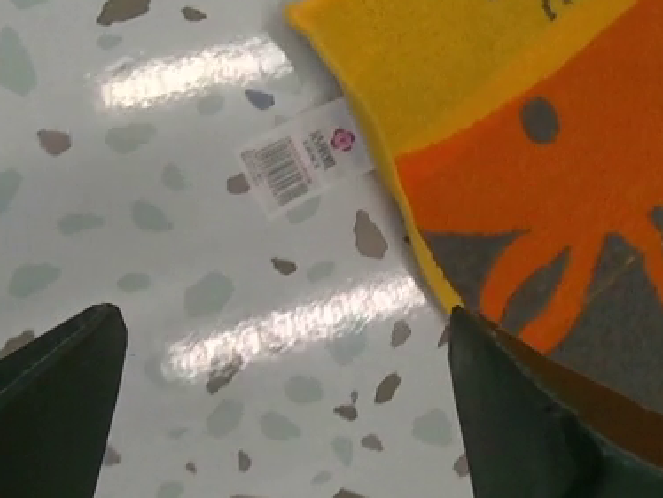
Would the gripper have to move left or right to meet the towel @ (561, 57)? Compared with the jaws, the towel is off to the right.
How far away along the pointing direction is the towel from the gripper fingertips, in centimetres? Depth-wise, along the approach, the towel lies in front of the fingers by 16 cm.
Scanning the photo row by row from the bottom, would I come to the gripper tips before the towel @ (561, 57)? Yes.
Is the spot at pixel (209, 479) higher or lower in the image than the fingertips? In the image, the spot at pixel (209, 479) appears lower than the fingertips.
